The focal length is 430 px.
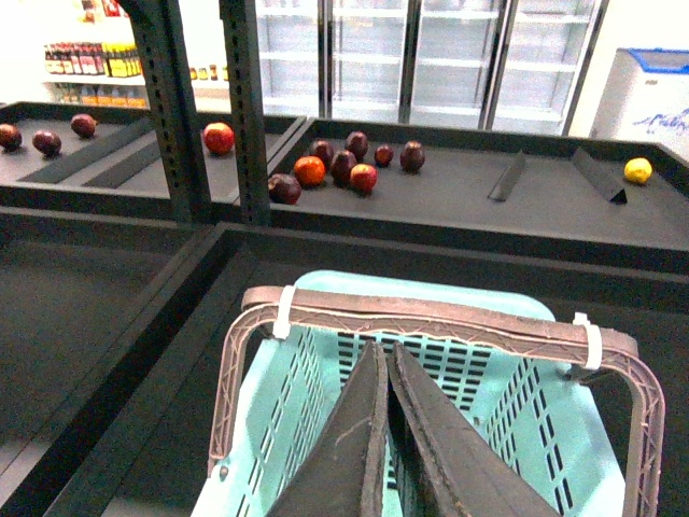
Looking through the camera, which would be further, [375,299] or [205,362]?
[205,362]

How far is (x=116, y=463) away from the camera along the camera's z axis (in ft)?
1.637

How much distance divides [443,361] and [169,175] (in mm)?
638

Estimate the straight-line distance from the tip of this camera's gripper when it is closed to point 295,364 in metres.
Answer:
0.369

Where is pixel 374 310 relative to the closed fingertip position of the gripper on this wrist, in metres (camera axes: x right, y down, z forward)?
(0.011, 0.009, 0.182)

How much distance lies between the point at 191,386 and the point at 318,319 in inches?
15.61

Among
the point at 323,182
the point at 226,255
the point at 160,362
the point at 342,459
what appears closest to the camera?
the point at 342,459

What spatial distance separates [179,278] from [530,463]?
0.578 metres

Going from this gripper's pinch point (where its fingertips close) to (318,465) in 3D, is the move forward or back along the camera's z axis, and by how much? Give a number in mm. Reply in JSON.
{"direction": "back", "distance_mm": 38}

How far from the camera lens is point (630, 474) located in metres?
0.270

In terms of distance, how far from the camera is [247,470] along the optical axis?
33.3 cm

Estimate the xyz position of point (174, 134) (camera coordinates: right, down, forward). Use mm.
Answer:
(-315, -242, 796)

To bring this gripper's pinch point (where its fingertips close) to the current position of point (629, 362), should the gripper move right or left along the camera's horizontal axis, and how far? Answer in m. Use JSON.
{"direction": "right", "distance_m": 0.167}

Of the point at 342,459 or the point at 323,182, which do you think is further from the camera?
the point at 323,182

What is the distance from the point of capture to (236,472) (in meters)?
0.313

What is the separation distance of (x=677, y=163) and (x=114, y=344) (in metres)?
1.527

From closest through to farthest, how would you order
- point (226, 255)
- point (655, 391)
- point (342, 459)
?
point (342, 459) → point (655, 391) → point (226, 255)

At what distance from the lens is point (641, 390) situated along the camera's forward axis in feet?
0.858

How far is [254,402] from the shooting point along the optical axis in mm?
351

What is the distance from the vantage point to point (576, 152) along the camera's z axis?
4.677 ft

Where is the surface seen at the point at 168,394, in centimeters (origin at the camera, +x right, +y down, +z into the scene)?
(-24.1, 18.0, 58.7)

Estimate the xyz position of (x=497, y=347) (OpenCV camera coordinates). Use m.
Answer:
(0.097, 0.053, 0.272)

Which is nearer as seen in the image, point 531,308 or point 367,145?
point 531,308

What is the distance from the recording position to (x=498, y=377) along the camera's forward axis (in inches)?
20.34

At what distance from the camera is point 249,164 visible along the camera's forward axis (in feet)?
2.636

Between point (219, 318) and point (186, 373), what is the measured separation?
126mm

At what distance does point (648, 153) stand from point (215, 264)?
140.3 centimetres
